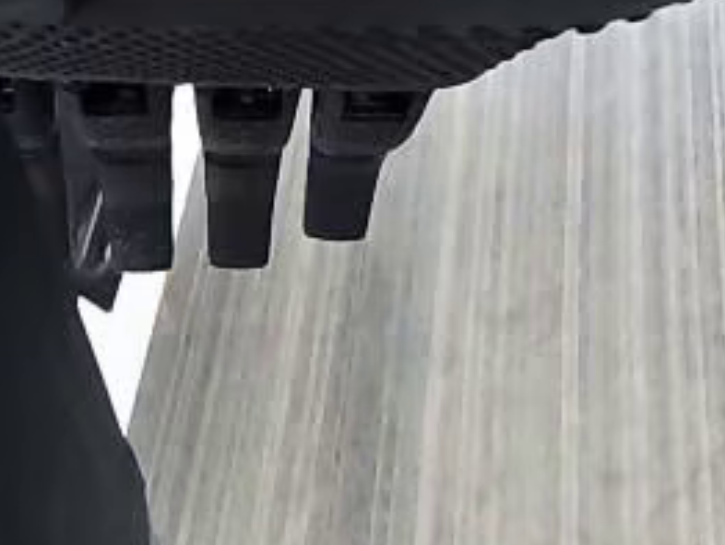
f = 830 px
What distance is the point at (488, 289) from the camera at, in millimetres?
Relative to the camera, the point at (488, 289) sits at a depth of 665mm.

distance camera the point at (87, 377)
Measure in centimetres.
The point at (87, 377) sits 7.1cm from the camera.

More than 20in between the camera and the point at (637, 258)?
Yes.

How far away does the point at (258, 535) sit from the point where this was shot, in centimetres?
From the viewpoint of this photo, the point at (258, 535) is 65.2cm away.

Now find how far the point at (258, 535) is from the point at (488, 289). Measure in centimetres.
Measured point to point, the point at (488, 289) and the point at (258, 535) are 25.5cm apart.

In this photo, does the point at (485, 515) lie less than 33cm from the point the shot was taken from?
No.

